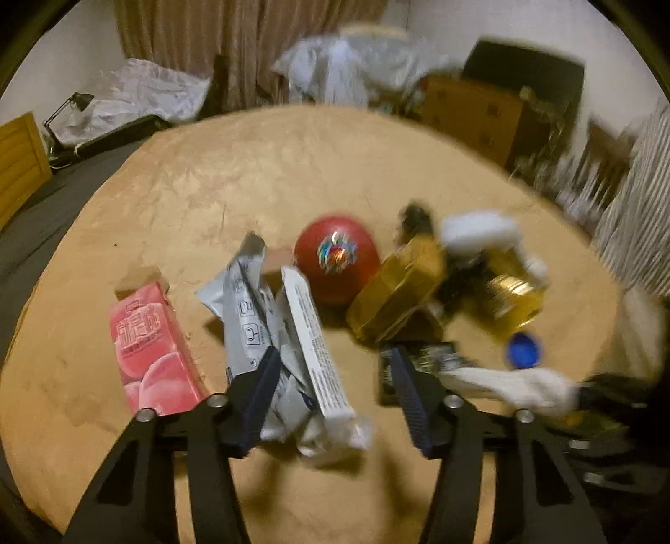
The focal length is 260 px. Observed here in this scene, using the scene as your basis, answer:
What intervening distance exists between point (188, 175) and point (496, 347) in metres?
0.60

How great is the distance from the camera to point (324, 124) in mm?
729

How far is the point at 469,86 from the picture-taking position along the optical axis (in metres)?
1.04

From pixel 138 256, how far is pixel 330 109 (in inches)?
40.88

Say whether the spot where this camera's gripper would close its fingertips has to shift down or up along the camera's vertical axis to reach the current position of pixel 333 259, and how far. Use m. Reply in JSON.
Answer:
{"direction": "up", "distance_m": 0.054}

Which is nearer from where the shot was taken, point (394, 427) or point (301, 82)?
point (394, 427)

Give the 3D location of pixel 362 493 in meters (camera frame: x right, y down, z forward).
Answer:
(0.017, 0.135, 0.126)

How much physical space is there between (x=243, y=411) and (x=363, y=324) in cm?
13.4

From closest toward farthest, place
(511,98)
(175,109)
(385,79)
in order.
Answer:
1. (511,98)
2. (175,109)
3. (385,79)

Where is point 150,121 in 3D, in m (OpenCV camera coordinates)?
(-1.127, -0.993, 1.016)

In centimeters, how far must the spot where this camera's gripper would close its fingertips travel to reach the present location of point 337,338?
7.9

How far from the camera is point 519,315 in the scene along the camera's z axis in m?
0.22

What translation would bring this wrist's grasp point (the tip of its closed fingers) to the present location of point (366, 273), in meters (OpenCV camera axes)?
(0.024, -0.043, 0.068)

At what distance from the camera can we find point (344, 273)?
194mm

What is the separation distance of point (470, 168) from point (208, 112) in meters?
1.96

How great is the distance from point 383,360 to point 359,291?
5.7 centimetres

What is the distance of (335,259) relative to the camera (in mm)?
191

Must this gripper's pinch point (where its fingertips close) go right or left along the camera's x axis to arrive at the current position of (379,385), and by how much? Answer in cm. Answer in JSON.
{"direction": "right", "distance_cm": 3.2}

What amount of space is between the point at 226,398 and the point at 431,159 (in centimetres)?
63.5

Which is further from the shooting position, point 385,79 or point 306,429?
point 385,79

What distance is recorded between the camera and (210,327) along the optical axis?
0.21m

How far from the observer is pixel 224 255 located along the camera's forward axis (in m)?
0.27

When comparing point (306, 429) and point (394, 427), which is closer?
point (306, 429)

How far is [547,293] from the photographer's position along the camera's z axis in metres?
0.25

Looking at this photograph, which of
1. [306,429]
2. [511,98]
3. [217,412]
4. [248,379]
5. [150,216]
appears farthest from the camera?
[511,98]

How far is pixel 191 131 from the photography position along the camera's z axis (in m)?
0.77

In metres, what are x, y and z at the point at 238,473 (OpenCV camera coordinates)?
(-0.066, 0.127, 0.130)
